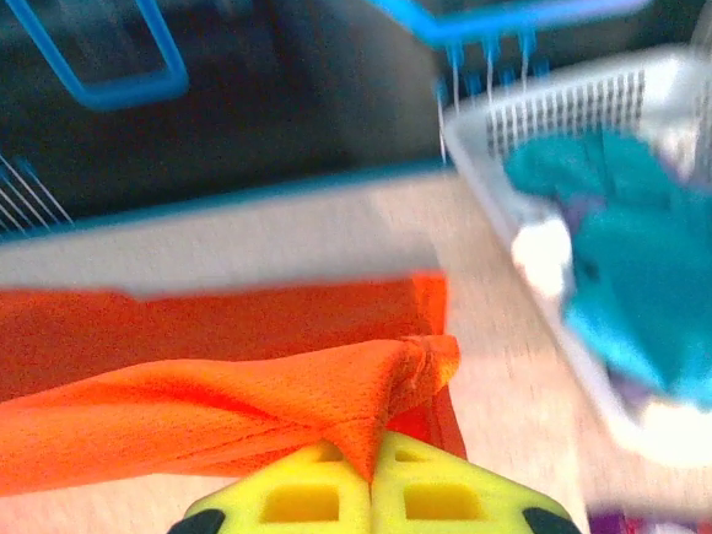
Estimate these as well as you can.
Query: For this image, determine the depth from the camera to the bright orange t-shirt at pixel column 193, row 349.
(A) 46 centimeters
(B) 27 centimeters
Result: A
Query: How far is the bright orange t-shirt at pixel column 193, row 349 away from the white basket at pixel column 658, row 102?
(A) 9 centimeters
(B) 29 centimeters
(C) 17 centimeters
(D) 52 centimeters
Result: D
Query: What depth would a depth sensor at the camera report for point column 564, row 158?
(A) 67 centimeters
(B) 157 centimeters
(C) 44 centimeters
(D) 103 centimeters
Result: C
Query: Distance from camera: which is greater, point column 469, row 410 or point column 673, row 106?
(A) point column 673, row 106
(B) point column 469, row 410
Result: A
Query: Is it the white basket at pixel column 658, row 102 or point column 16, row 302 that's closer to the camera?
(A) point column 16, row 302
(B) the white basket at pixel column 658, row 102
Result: B
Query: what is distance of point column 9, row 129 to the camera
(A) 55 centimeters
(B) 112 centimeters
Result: A
